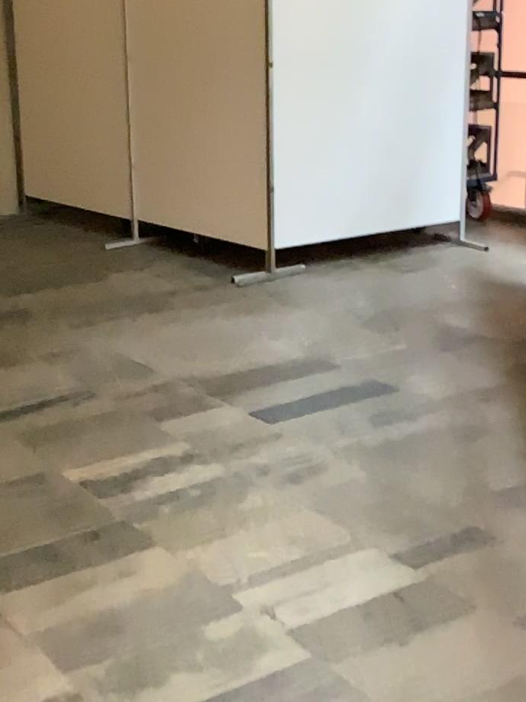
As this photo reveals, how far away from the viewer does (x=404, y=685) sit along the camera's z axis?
264 cm

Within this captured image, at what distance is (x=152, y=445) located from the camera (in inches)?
157

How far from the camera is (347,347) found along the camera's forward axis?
16.1 ft

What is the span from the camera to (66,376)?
4637mm

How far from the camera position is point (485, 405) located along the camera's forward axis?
4273mm

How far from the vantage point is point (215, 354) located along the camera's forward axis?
15.9 feet

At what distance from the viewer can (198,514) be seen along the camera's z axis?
3482 millimetres

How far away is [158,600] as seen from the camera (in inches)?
118
